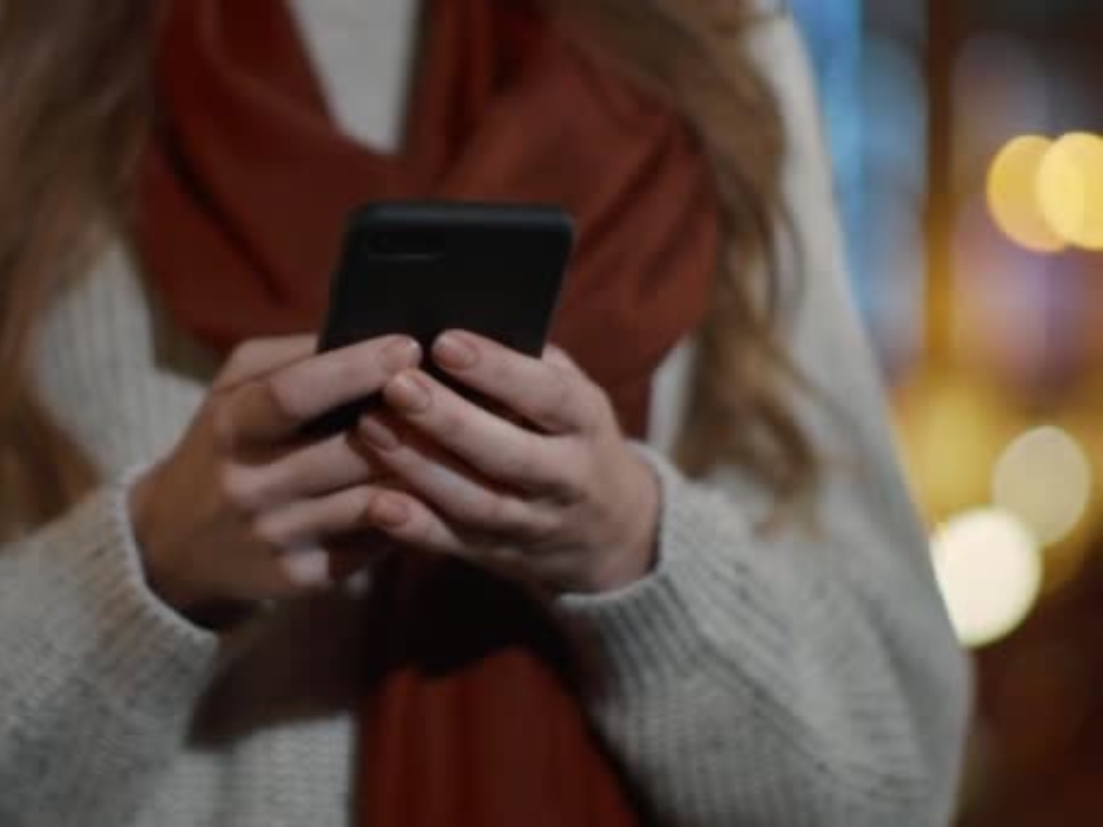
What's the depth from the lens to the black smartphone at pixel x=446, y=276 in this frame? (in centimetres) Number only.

87.2

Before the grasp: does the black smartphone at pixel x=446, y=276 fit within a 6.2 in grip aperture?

yes

